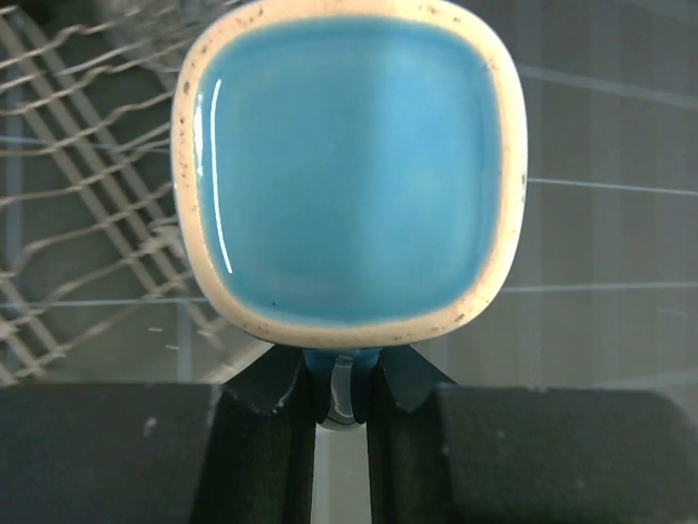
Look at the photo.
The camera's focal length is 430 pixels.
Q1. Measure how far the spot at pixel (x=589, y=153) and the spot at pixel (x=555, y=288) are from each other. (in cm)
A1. 14.9

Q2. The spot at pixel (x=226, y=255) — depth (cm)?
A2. 8.0

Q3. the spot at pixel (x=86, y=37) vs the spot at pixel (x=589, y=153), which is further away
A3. spot at pixel (x=589, y=153)

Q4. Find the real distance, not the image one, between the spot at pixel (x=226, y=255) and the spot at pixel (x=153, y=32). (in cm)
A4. 29.4

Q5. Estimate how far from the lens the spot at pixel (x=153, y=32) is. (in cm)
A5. 29.7

